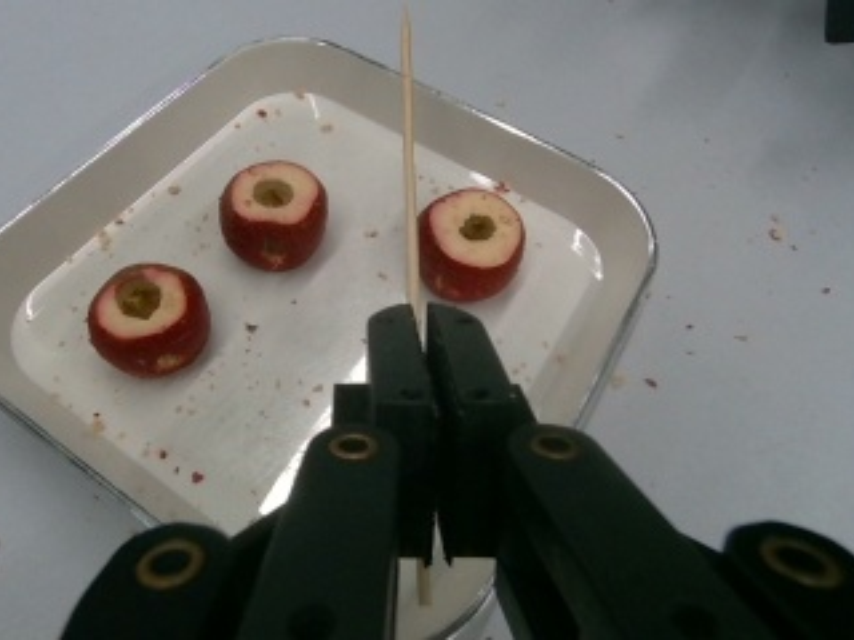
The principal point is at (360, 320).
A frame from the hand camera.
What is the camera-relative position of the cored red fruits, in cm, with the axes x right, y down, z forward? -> (-2.4, -2.7, 15.3)
